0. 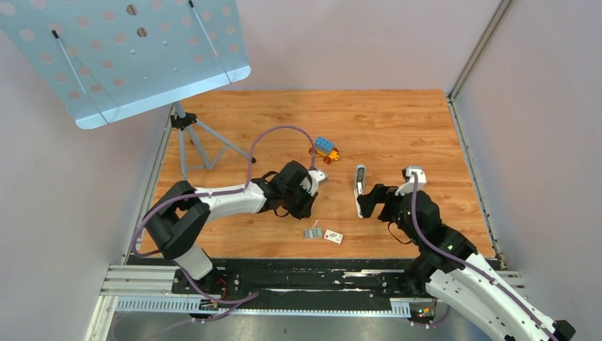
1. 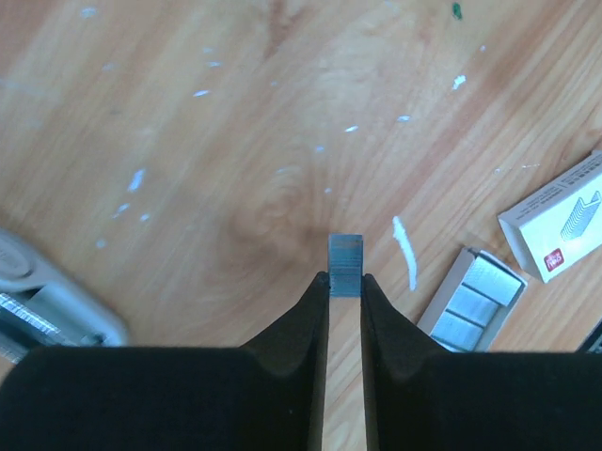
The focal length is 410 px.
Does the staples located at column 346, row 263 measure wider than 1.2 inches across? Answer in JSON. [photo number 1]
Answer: {"result": false}
